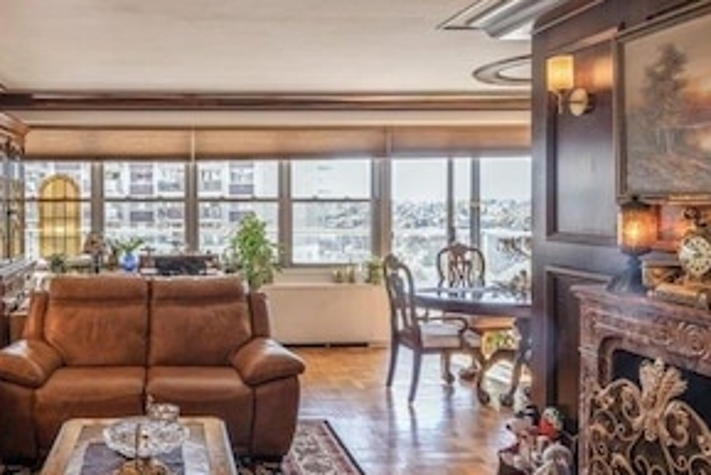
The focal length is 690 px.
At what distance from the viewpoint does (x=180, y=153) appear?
6.62m

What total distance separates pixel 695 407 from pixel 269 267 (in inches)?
180

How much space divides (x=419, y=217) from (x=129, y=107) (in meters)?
3.20

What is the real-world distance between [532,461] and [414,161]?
14.9 feet

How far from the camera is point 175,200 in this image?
6.86 meters

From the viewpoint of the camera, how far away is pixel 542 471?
2994 mm

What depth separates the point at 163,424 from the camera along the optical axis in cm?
252

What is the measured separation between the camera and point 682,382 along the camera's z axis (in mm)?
2451

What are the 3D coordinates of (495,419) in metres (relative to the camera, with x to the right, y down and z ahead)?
(0.84, 1.18, 4.92)

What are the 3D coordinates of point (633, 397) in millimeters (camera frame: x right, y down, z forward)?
(874, 525, 2618)

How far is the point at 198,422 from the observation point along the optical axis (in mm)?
3000

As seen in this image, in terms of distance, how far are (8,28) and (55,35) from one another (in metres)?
0.29

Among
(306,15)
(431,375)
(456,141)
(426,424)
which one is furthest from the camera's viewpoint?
(456,141)

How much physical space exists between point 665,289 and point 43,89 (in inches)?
196

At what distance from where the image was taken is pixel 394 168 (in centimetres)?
734

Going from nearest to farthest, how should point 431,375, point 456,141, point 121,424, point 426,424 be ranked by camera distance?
point 121,424, point 426,424, point 431,375, point 456,141

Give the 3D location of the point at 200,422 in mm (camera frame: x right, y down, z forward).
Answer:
(-697, 816, 2999)

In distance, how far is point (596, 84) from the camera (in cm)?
321

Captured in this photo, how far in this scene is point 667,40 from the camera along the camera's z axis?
110 inches

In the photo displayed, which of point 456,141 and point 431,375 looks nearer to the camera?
point 431,375

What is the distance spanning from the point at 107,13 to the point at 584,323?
103 inches

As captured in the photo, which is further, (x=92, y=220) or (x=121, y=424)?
(x=92, y=220)
